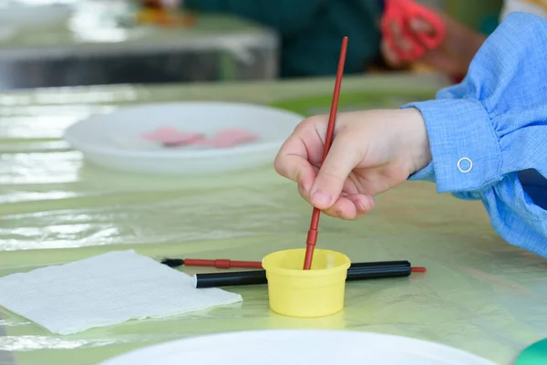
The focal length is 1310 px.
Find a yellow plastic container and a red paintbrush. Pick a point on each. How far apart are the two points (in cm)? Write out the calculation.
Yellow plastic container: pixel (306, 282), depth ~ 75.4 cm
Red paintbrush: pixel (240, 264), depth ~ 83.8 cm
Offset in the image plane ~ 4.1 cm
Depth offset = 83.8 - 75.4 = 8.4 cm
Distance = sqrt(offset in the image plane**2 + depth offset**2) = sqrt(4.1**2 + 8.4**2) = 9.3 cm
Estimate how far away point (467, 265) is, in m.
0.858
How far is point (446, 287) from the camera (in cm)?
81.8
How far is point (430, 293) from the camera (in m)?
0.807
